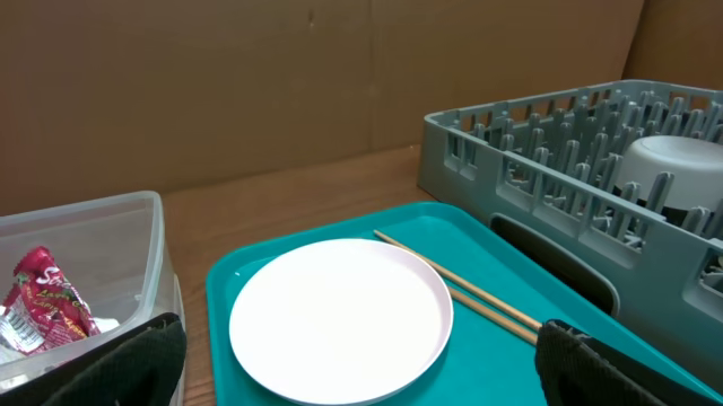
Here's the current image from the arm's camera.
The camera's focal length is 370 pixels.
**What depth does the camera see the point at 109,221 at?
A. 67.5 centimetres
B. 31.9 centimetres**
B

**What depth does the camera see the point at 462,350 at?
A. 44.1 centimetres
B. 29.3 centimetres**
B

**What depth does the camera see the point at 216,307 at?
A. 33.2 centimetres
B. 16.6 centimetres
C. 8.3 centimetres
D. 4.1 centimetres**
A

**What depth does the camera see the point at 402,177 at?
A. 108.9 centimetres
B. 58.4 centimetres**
B

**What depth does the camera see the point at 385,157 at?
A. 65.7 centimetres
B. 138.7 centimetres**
A

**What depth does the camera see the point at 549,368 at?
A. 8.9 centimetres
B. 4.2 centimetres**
A

